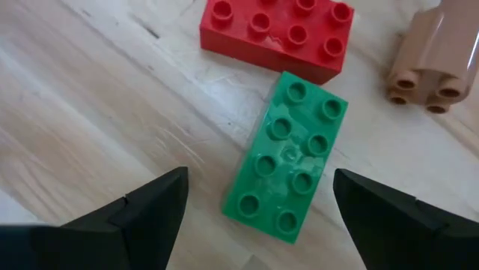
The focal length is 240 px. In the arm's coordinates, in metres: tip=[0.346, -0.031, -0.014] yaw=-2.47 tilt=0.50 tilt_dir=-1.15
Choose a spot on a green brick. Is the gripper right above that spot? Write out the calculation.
Green brick: at (288, 169)
Spot straight below the gripper: (262, 177)
Gap right in the picture ≈ 0.005 m
Gap up in the picture ≈ 0.004 m
Picture right, in the arm's axes = (cos(yaw), sin(yaw)) = (cos(-2.47), sin(-2.47)) = (-0.783, -0.622)
Picture up, in the arm's axes = (-sin(yaw), cos(yaw)) = (0.622, -0.783)
Move = gap right · picture right + gap up · picture up = 0.005 · (-0.783, -0.622) + 0.004 · (0.622, -0.783) = (-0.001, -0.006) m
Target = tip + move = (0.346, -0.031) + (-0.001, -0.006) = (0.345, -0.037) m
Length of the move = √((-0.001)² + (-0.006)²) = 0.006 m
Lined up (within 0.02 m)? 0.006 < 0.02, so yes
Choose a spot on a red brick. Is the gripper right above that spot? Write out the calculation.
Red brick: at (277, 34)
Spot straight below the gripper: (262, 177)
Gap right in the picture ≈ 0.001 m
Gap up in the picture ≈ 0.056 m
Picture right, in the arm's axes = (cos(yaw), sin(yaw)) = (cos(-2.47), sin(-2.47)) = (-0.783, -0.622)
Picture up, in the arm's axes = (-sin(yaw), cos(yaw)) = (0.622, -0.783)
Move = gap right · picture right + gap up · picture up = 0.001 · (-0.783, -0.622) + 0.056 · (0.622, -0.783) = (0.034, -0.044) m
Target = tip + move = (0.346, -0.031) + (0.034, -0.044) = (0.380, -0.075) m
Length of the move = √(0.034² + (-0.044)²) = 0.056 m
Lined up (within 0.02 m)? 0.056 ≥ 0.02, so no
